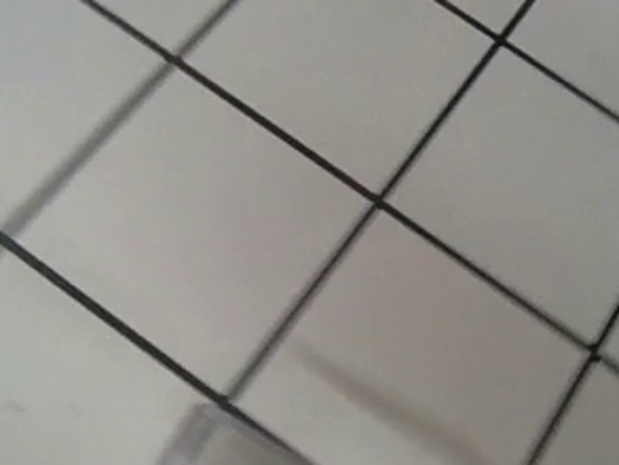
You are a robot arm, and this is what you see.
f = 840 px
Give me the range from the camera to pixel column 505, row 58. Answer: 36.9 centimeters
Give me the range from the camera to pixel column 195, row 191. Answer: 31.7 centimeters
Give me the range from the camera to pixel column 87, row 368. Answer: 28.2 centimeters
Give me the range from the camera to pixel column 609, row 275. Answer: 33.2 centimeters
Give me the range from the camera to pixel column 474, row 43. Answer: 36.9 centimeters
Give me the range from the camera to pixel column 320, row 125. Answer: 33.8 centimeters
